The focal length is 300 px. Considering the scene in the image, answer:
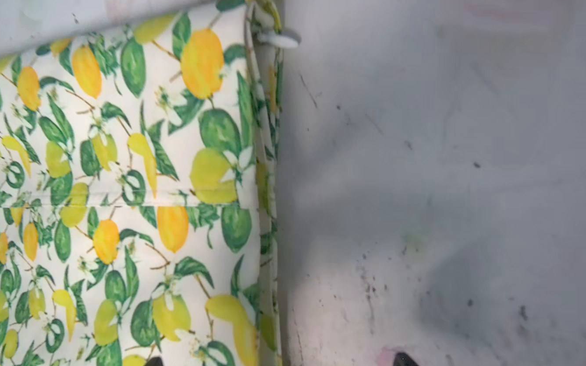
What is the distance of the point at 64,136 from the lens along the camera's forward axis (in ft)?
0.541

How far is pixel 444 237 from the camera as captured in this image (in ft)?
0.353

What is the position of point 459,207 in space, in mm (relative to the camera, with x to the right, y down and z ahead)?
(57, 8, 106)

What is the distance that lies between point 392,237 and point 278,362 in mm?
65

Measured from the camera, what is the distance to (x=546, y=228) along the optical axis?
0.097m

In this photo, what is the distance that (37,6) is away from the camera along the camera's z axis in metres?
0.216

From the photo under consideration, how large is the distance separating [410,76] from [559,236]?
6.7 cm

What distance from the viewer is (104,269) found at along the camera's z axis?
0.153 metres

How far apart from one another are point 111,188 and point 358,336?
139 millimetres

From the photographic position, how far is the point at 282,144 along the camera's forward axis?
5.26 inches

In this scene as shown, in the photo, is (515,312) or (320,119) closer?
(515,312)

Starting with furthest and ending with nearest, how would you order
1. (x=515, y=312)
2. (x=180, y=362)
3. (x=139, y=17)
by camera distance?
(x=139, y=17)
(x=180, y=362)
(x=515, y=312)

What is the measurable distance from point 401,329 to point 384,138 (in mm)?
68

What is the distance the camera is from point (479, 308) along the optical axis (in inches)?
4.04

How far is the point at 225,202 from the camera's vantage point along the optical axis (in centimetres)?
11.7

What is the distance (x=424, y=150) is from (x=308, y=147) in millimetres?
45

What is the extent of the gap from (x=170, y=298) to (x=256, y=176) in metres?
0.066

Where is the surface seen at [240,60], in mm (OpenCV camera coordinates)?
(-19, -41, 109)

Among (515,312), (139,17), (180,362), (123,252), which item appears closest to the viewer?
(515,312)

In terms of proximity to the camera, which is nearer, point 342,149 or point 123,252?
point 342,149

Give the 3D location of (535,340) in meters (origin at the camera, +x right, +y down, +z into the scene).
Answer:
(0.077, 0.047, 0.096)

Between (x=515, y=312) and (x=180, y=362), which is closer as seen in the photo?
(x=515, y=312)

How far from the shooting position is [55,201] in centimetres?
17.4
